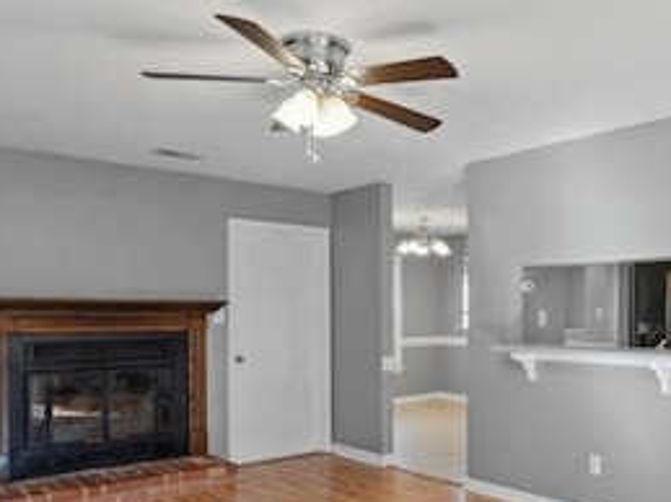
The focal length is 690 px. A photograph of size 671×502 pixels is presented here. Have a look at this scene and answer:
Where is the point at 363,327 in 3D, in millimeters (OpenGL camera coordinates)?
(315, -716, -6442)

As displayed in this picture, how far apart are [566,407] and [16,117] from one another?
3803 millimetres

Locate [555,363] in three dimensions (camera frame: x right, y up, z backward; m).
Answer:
(1.50, -0.77, -4.43)

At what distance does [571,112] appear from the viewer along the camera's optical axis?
12.6 ft

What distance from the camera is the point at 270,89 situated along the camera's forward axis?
12.7 feet

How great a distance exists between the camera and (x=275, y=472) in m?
6.05

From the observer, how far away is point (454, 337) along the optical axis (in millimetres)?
10598

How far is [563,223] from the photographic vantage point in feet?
14.6

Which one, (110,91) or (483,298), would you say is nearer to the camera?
(110,91)

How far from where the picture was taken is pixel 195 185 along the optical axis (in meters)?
6.34

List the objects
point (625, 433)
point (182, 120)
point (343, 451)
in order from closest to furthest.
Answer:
point (625, 433) < point (182, 120) < point (343, 451)

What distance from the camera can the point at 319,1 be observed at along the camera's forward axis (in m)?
2.71

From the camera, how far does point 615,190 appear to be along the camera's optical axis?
162 inches

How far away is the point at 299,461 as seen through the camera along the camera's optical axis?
642 centimetres

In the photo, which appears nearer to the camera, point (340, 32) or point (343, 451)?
point (340, 32)

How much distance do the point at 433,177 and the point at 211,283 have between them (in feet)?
6.94

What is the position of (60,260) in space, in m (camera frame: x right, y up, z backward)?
(-1.91, -0.10, -5.80)

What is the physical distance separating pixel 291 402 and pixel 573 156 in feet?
11.9

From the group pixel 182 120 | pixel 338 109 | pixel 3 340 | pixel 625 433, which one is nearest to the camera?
pixel 338 109

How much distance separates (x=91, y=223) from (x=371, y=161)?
2175 millimetres

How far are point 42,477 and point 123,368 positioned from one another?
2.99ft

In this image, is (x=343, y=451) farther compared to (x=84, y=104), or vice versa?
(x=343, y=451)

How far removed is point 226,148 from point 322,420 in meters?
2.86
